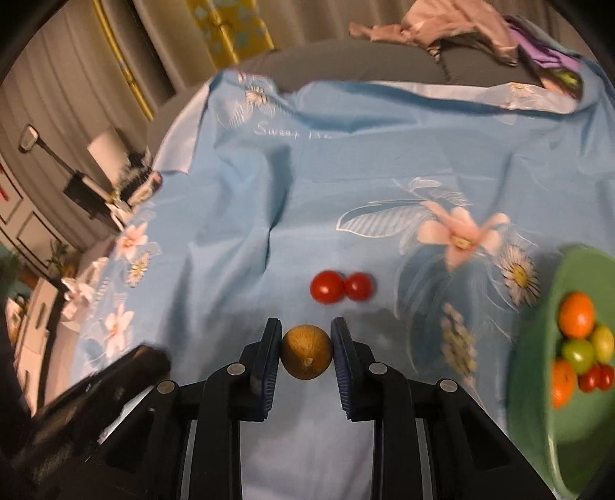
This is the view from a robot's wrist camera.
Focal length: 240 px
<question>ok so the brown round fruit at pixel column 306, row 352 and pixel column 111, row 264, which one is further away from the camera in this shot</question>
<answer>Pixel column 111, row 264</answer>
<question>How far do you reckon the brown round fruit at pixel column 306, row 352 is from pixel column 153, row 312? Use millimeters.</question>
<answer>276 mm</answer>
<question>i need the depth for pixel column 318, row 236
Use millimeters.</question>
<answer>239 mm</answer>
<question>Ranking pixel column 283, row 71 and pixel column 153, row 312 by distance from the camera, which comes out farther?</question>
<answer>Pixel column 283, row 71</answer>
